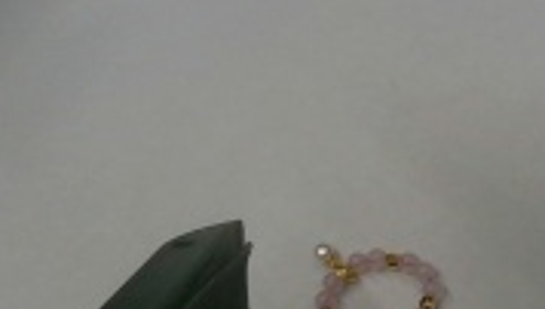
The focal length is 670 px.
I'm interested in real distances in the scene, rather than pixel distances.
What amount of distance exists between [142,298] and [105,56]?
0.155 metres

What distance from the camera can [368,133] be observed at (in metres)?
0.171

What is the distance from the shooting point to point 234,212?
0.167 metres

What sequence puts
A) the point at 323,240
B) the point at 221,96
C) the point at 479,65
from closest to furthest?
1. the point at 323,240
2. the point at 479,65
3. the point at 221,96

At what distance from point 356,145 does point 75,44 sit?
106mm

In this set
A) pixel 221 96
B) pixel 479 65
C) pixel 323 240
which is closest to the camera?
pixel 323 240

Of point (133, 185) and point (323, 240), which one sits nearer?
point (323, 240)

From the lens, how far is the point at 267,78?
0.195m

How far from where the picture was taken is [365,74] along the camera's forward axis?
0.605 feet

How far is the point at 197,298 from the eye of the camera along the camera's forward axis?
0.078 m

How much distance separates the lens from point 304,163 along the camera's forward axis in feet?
0.559

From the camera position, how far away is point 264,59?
199 millimetres

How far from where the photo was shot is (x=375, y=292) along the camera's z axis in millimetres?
141

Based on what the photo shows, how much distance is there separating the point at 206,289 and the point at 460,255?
0.253ft

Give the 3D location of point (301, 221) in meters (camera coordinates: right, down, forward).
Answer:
(0.007, 0.016, 0.159)

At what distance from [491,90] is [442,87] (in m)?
0.013

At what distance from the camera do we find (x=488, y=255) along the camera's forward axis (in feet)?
0.454

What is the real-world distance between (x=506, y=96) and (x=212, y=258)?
0.107 m

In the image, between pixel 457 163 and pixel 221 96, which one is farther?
pixel 221 96

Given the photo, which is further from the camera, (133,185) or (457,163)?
(133,185)

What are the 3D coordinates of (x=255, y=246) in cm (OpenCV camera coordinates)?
(-0.3, 2.2, 15.8)

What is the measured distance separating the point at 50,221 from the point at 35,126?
3.7cm

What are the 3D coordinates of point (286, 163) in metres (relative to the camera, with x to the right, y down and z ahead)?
(0.004, 0.003, 0.172)
